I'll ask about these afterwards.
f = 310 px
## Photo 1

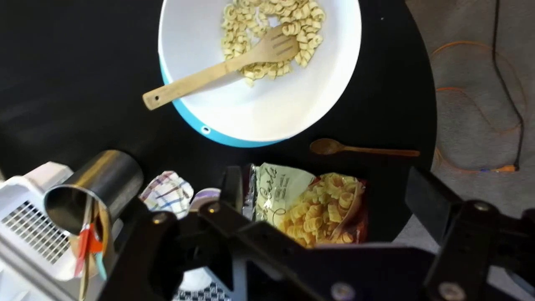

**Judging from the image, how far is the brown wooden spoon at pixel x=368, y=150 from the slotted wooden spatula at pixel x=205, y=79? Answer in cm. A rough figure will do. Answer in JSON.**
{"result_cm": 37}

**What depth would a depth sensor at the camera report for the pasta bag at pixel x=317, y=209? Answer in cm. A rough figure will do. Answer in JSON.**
{"result_cm": 68}

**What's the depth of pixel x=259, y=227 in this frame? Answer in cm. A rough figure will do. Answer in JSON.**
{"result_cm": 10}

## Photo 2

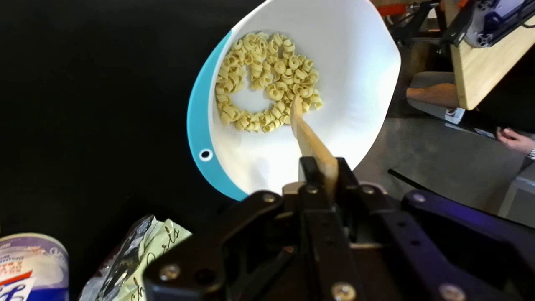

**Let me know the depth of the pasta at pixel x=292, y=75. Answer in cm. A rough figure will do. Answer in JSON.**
{"result_cm": 52}

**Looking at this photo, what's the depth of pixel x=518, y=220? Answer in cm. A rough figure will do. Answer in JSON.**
{"result_cm": 327}

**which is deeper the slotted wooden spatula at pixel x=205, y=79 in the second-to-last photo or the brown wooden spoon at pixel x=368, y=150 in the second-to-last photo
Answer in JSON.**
{"result": "brown wooden spoon"}

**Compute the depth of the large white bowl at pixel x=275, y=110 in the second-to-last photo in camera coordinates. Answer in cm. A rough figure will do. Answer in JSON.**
{"result_cm": 54}

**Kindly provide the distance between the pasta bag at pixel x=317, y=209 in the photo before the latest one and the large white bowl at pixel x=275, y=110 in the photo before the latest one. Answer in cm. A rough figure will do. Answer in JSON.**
{"result_cm": 26}

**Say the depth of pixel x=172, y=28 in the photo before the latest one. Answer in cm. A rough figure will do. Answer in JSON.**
{"result_cm": 45}

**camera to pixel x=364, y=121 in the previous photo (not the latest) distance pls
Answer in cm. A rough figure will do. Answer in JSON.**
{"result_cm": 63}

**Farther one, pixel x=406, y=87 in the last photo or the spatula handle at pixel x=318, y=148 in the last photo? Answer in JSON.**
{"result": "pixel x=406, y=87 in the last photo"}

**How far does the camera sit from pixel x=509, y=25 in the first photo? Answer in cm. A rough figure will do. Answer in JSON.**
{"result_cm": 117}

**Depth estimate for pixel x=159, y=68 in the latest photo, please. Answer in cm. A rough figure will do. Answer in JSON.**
{"result_cm": 43}

